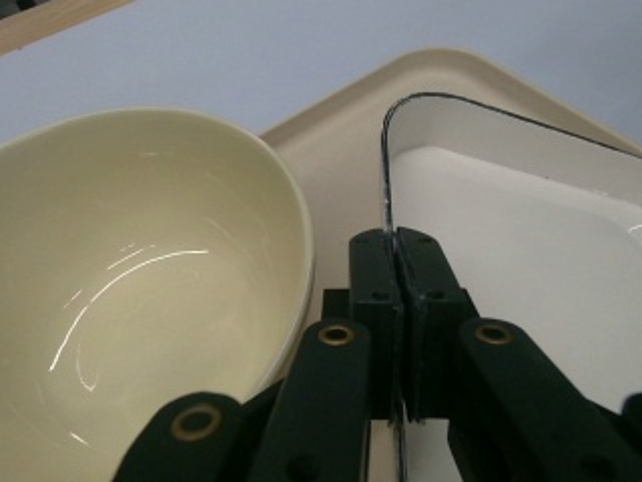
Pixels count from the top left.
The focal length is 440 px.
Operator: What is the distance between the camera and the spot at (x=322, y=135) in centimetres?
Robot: Maybe 22.5 centimetres.
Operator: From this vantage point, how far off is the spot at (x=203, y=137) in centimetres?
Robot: Roughly 14.6 centimetres from the viewpoint.
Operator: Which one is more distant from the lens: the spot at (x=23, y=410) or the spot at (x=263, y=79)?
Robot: My answer is the spot at (x=263, y=79).
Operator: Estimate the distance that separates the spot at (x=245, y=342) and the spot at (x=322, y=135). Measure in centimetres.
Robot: It comes to 11.3 centimetres.
